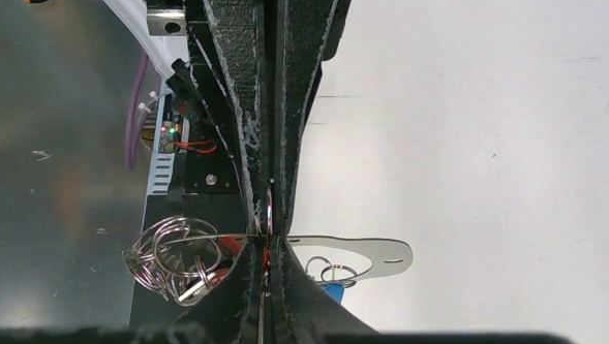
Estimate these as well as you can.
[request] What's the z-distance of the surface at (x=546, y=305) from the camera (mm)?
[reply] Around 507 millimeters
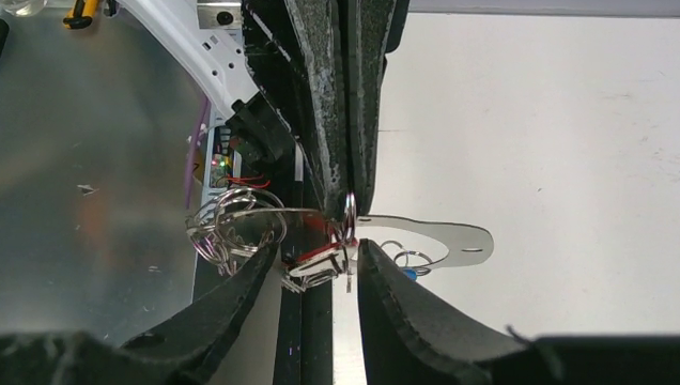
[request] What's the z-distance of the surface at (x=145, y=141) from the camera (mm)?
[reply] Around 606 millimeters
